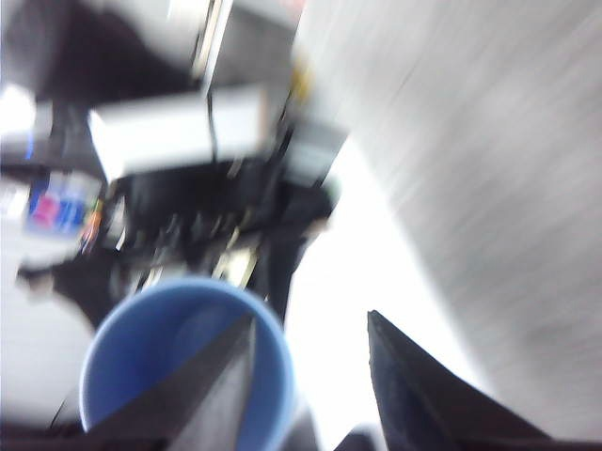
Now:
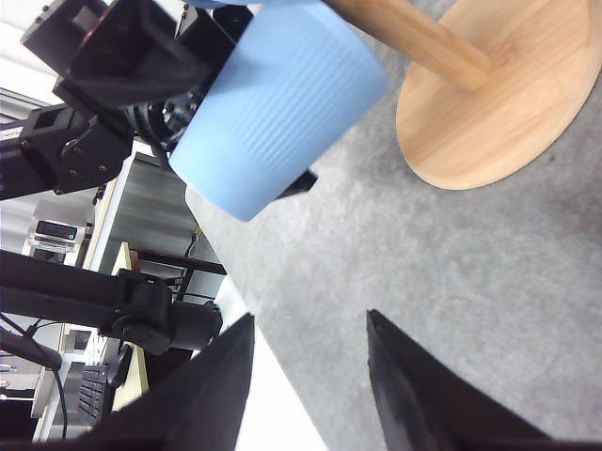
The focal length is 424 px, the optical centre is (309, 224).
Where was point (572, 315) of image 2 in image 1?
out of view
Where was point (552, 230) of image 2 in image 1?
out of view
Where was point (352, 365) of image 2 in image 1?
[536, 289]
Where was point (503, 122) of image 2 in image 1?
out of view
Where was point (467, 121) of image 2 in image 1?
out of view
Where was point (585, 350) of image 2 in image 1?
out of view
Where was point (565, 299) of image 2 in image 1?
out of view
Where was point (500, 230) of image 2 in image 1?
out of view
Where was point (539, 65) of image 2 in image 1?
out of view
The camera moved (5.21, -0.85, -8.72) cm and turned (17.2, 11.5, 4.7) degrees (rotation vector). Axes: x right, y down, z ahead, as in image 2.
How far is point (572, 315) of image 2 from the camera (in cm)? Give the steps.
Same point in image 1: out of view, so can't triangulate
Depth by eye ≈ 20.7 cm
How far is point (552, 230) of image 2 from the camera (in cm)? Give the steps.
Same point in image 1: out of view, so can't triangulate
Depth by eye ≈ 22.5 cm
